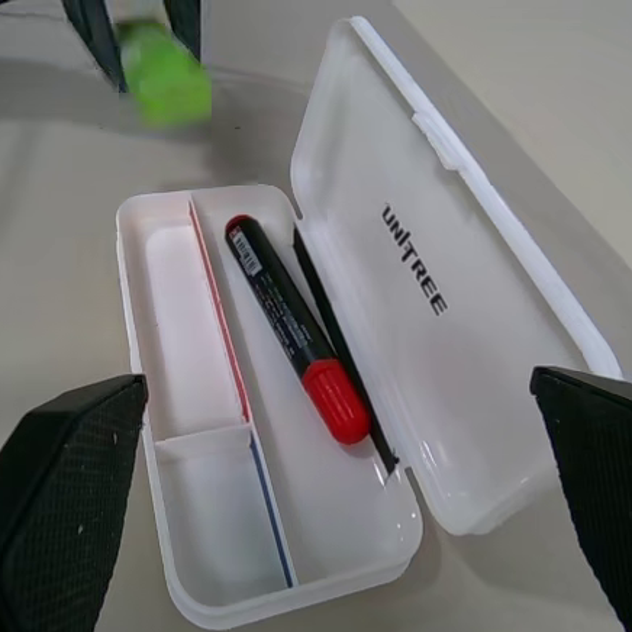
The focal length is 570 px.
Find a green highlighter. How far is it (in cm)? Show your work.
Pixel: (167, 83)
Endpoints: (126, 81), (201, 64)
Size in pixels = √((201 - 126)² + (81 - 64)²) = 77 px
True size ≈ 3.1 cm
Distance = focal length · true size / size in pixels = 570 · 3.1 / 77 = 22.9 cm
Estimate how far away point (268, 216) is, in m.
0.30
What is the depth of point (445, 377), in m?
0.20
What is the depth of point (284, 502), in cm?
21.0
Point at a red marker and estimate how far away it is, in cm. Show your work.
Pixel: (322, 376)
Endpoints: (279, 339), (314, 319)
Size in pixels = √((314 - 279)² + (339 - 319)²) = 40 px
True size ≈ 1.7 cm
Distance = focal length · true size / size in pixels = 570 · 1.7 / 40 = 24.2 cm
